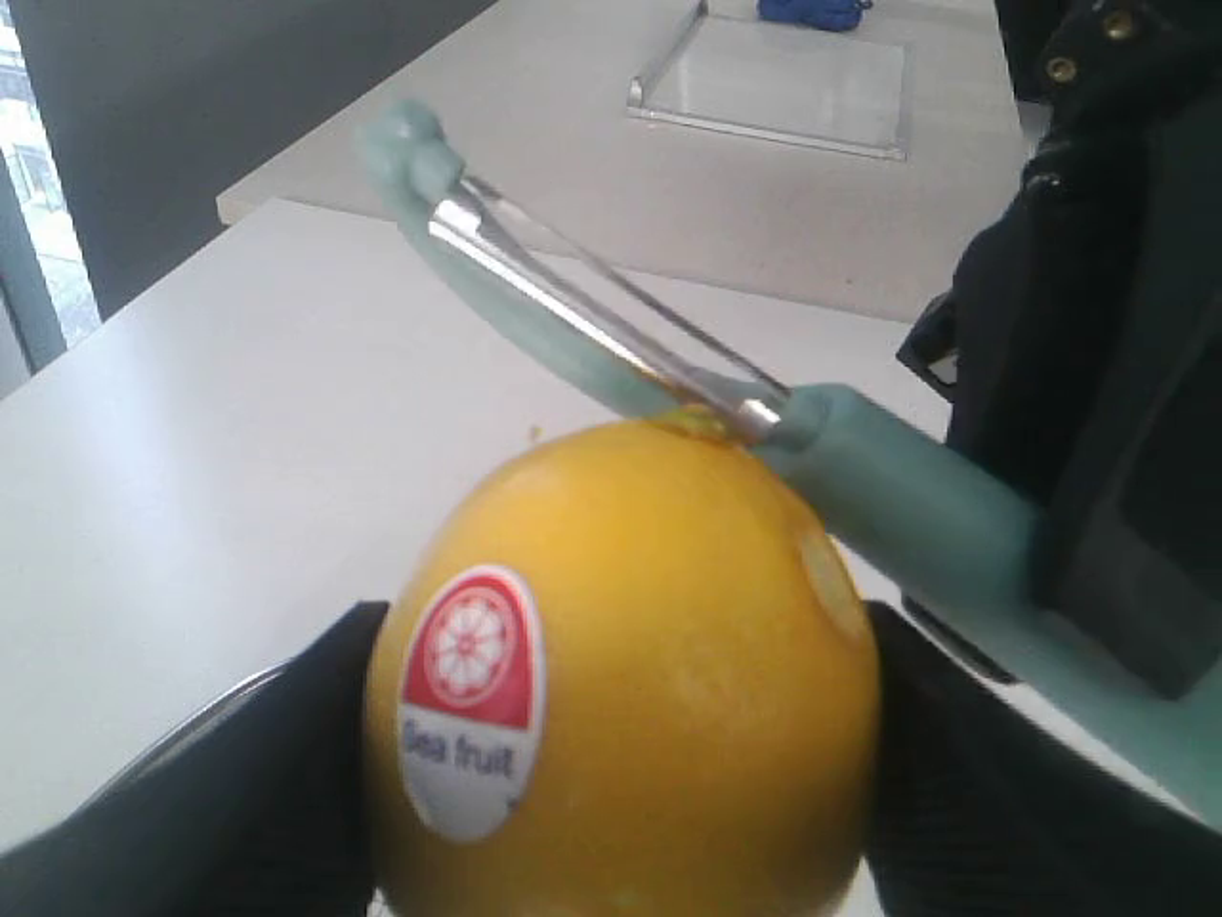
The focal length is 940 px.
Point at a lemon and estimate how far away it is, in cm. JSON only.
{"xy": [646, 740], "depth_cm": 8.2}
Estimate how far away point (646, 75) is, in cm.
88.0
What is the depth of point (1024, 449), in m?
0.149
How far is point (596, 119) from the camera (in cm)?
80.6
